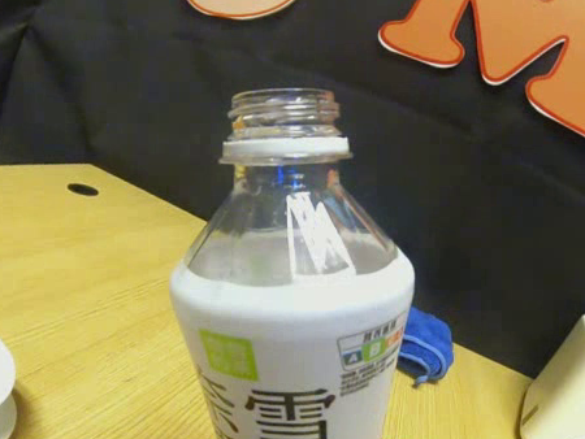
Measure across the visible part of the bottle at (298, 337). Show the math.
Actual size ≈ 4.7 cm
Endpoints: (178, 318), (395, 354)
Size in pixels = √((395 − 178)² + (354 − 318)²) = 220 px
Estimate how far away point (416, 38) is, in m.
0.41
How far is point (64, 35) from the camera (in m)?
0.52
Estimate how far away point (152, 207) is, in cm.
60.1
